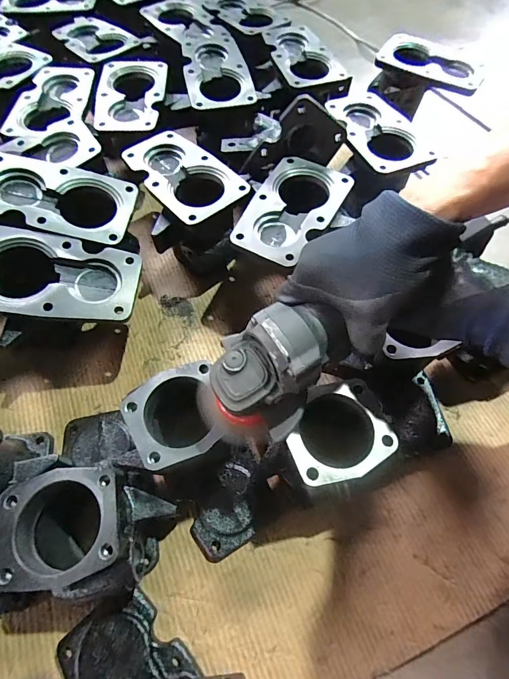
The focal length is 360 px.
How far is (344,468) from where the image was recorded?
1.104 ft

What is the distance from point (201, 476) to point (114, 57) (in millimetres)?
709

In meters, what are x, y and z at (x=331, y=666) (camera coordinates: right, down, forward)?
(0.078, 0.332, 0.370)

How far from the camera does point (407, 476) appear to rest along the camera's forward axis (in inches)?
17.87

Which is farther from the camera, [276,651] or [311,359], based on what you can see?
[276,651]

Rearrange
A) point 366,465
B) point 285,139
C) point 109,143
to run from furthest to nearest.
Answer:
point 109,143
point 285,139
point 366,465

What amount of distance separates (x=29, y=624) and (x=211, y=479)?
0.230 m

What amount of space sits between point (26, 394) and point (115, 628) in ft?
0.997

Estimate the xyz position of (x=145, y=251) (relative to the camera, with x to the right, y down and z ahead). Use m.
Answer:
(-0.183, -0.148, 0.615)

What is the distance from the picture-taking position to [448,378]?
0.521 m

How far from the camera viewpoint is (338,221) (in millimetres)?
504

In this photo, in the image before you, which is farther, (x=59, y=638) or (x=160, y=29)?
(x=160, y=29)

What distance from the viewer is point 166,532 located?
419 millimetres

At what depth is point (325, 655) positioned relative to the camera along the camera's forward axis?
14.76 inches

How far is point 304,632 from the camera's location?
0.382 meters

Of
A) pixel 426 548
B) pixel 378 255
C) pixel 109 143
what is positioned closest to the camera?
pixel 378 255

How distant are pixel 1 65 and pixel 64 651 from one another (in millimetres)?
893

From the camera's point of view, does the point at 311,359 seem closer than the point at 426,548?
Yes

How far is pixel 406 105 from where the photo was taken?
0.690 m

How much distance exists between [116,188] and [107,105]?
0.654 ft

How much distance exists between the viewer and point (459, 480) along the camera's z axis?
45.3cm

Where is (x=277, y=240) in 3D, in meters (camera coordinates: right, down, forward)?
(0.030, -0.130, 0.481)

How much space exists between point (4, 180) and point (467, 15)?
125.9 cm
